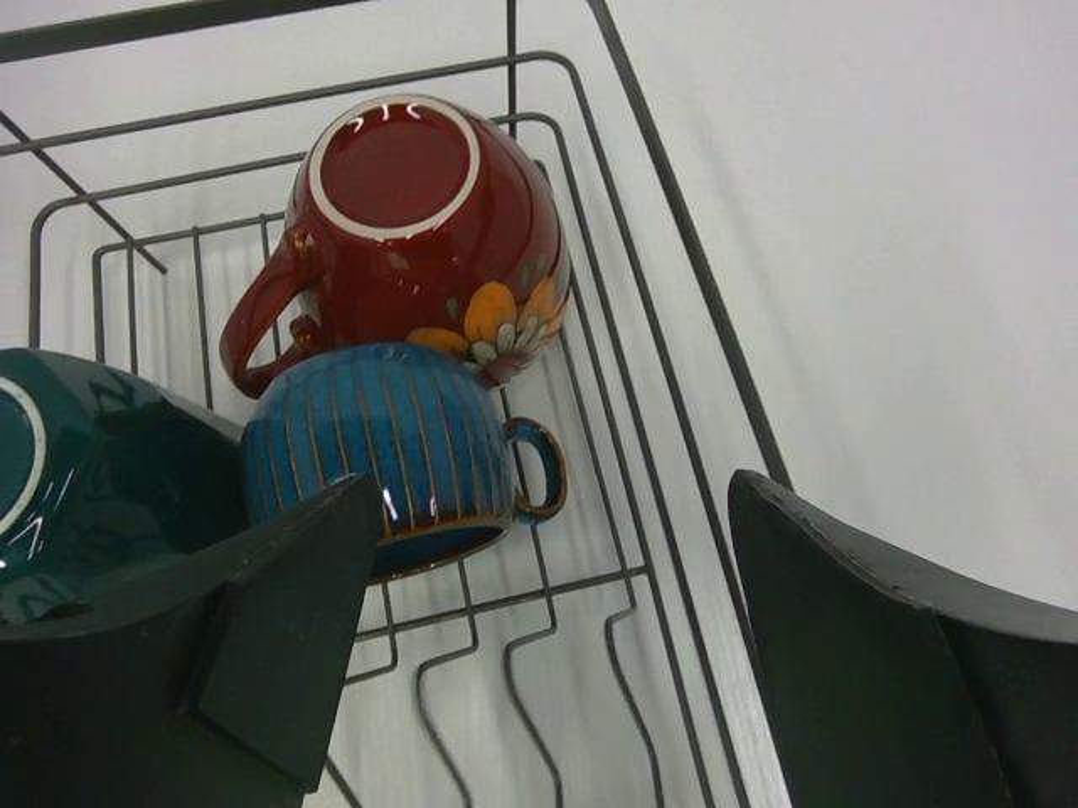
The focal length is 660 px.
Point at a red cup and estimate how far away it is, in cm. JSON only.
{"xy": [425, 239], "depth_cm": 20.1}
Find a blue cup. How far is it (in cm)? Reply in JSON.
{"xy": [391, 411], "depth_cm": 19.2}
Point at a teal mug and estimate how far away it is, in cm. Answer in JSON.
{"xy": [122, 480], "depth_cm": 16.8}
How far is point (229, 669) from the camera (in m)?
0.083
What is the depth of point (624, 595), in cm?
27.1
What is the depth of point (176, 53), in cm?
35.9
